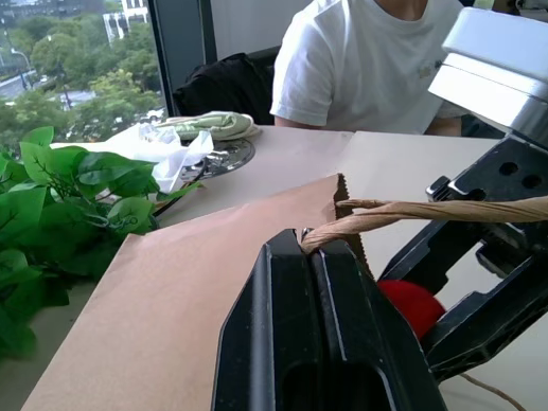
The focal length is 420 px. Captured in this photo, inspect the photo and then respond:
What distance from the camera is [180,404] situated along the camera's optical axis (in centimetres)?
13.3

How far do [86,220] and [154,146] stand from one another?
0.264 m

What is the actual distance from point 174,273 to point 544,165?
0.152 m

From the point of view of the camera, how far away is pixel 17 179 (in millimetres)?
392

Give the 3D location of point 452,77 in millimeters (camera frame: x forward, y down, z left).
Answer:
(131, -40, -55)

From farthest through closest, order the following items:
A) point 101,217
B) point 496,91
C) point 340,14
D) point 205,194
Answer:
1. point 340,14
2. point 205,194
3. point 101,217
4. point 496,91

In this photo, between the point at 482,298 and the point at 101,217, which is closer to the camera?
the point at 482,298

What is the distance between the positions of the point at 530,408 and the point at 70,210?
37.3 cm

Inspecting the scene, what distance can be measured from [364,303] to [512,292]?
0.292 ft

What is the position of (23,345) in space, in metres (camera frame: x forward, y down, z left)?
(0.310, 0.109, 0.193)

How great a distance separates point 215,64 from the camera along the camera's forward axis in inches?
34.51

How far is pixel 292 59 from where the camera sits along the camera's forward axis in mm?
837

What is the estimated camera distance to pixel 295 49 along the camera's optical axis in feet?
2.740

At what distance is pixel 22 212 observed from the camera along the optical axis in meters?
0.335

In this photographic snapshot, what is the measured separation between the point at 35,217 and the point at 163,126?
370 millimetres

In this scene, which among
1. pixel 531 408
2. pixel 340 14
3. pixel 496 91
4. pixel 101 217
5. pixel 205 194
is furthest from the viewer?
pixel 340 14

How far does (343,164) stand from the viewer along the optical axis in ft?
1.971

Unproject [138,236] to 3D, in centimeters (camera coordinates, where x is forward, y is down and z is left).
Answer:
(24.9, 1.9, 8.2)

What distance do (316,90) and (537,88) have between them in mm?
764

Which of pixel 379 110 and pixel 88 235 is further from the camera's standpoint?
pixel 379 110

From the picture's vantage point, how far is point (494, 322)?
0.418 feet

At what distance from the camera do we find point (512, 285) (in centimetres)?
13.1

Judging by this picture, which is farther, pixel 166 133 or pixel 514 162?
pixel 166 133
